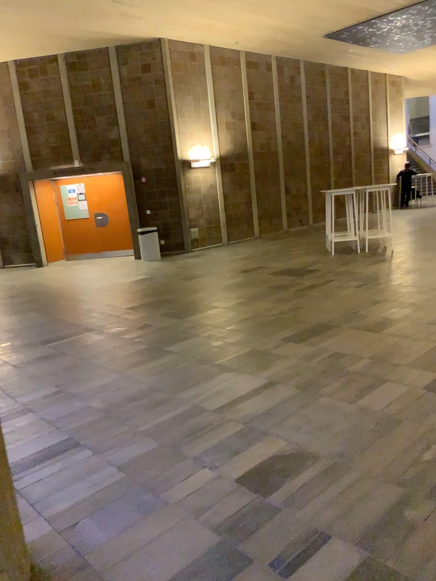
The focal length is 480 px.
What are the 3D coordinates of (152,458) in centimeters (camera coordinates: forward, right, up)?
(265, -36, -96)

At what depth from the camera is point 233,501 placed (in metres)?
2.22

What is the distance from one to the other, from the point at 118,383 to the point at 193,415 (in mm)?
904

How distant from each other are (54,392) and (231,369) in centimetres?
138

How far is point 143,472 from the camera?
2.53 m

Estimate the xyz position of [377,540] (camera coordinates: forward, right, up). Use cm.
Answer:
(190, 63, -101)

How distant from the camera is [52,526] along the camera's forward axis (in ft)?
7.09

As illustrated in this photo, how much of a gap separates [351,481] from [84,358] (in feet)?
9.36

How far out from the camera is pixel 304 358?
3.93m

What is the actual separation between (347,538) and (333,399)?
1.26m

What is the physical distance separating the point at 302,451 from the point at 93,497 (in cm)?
109

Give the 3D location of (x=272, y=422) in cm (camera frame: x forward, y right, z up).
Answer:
(293, 34, -84)

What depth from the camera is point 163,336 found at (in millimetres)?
4910

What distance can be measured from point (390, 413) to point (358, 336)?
58.1 inches

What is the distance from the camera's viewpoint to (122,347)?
4668mm

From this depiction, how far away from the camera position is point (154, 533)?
2061mm

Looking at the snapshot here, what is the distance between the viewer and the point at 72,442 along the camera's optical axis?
2918mm

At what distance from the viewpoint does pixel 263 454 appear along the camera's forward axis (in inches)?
102
